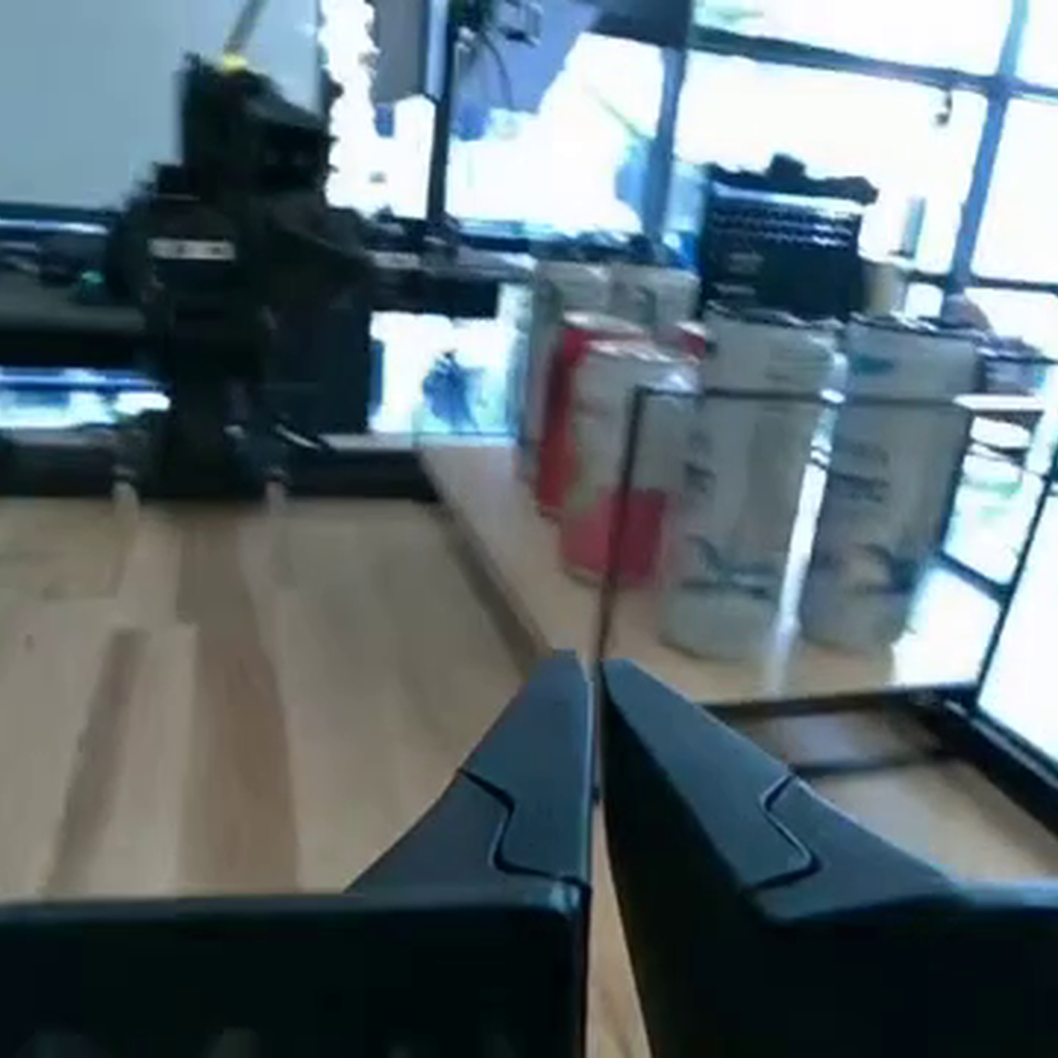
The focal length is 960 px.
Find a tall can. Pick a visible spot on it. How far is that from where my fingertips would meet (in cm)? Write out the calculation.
Where the fingertips would meet: pixel (617, 694), depth ≈ 10.9 cm
Tall can: pixel (771, 354), depth ≈ 39.4 cm
Ahead = object depth − fingertip depth = 39.4 − 10.9 = 28.5 cm
Right of the fingertips ≈ 9.1 cm
Down from the fingertips ≈ -9.2 cm
Total distance = √(ahead² + right² + down²) = √(28.5² + 9.1² + (-9.2)²) = 31.3 cm
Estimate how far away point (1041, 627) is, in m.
2.80
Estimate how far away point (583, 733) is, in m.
0.08
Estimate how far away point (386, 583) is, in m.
0.60
